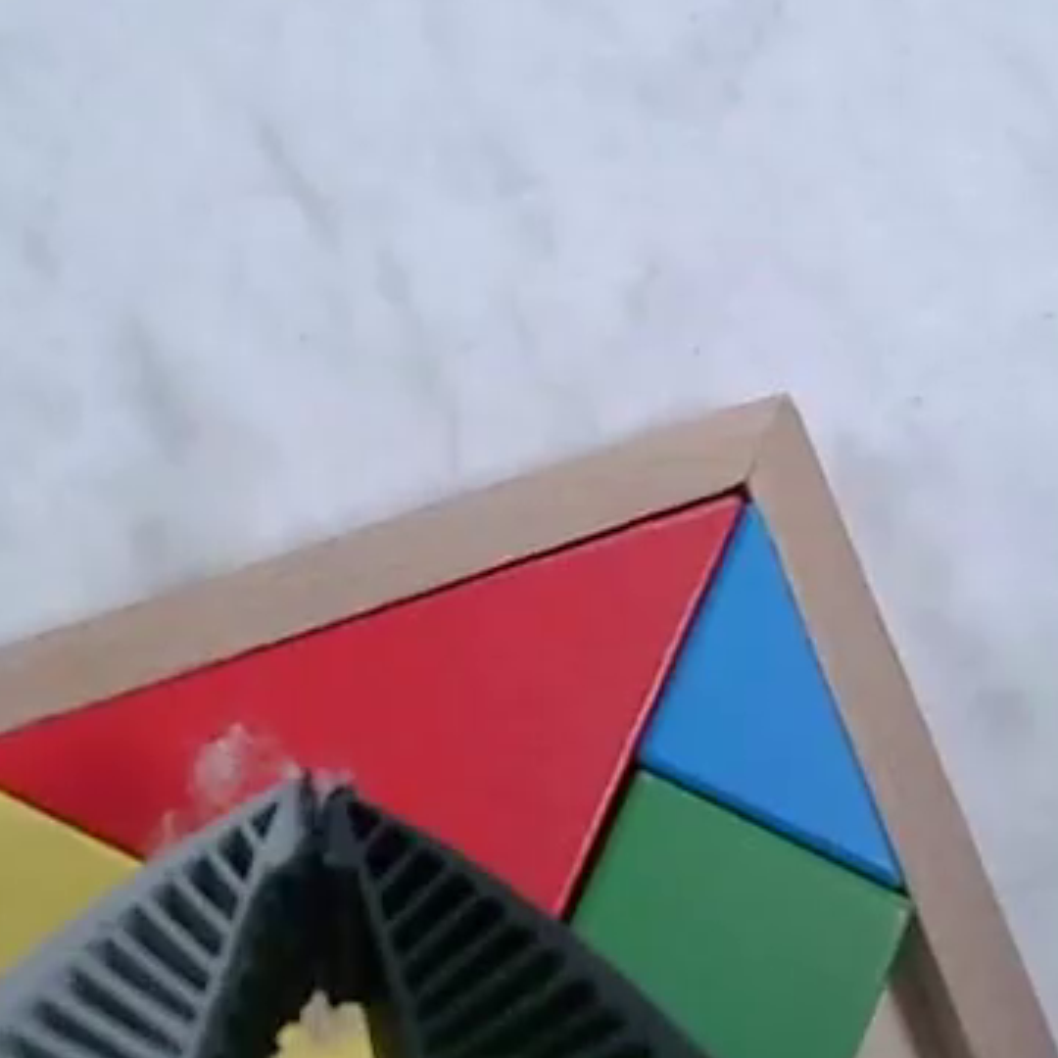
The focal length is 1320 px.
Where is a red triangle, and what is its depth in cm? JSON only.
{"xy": [483, 706], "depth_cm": 14.5}
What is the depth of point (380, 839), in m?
0.115
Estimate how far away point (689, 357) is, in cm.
16.5
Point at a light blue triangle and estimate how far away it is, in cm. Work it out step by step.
Pixel: (750, 736)
Edge pixels: (648, 766), (831, 694)
Span in pixels = √((831 - 648)² + (766 - 694)²) = 197 px
Actual span ≈ 2.3 cm
Distance = focal length · actual span / span in pixels = 1320 · 2.3 / 197 = 15.4 cm
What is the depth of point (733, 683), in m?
0.148
